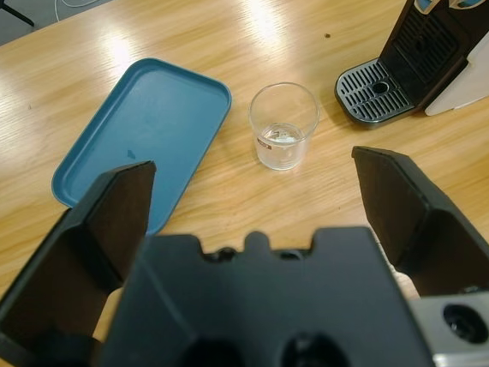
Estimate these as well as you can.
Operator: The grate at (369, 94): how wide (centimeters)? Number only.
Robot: 7
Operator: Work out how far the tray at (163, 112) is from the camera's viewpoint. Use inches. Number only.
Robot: 14
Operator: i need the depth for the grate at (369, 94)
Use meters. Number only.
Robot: 0.32
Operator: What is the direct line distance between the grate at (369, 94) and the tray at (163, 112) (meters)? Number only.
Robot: 0.28
